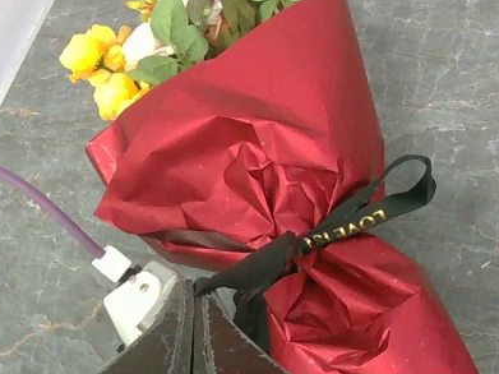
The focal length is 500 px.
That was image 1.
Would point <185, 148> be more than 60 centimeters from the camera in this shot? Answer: No
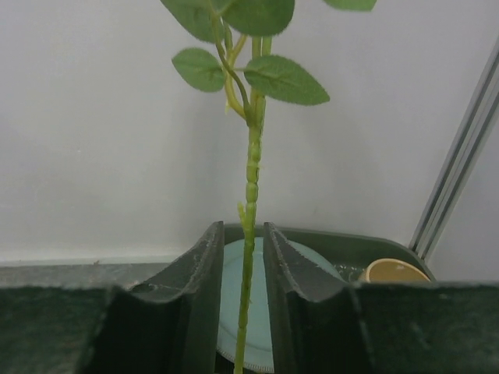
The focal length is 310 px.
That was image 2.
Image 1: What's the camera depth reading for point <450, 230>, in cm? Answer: 42 centimeters
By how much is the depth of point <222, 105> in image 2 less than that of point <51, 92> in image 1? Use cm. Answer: 18 centimeters
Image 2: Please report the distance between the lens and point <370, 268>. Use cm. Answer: 41 centimeters
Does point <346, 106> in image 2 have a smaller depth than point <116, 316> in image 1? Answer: No
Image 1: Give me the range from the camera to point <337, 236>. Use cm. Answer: 35 centimeters
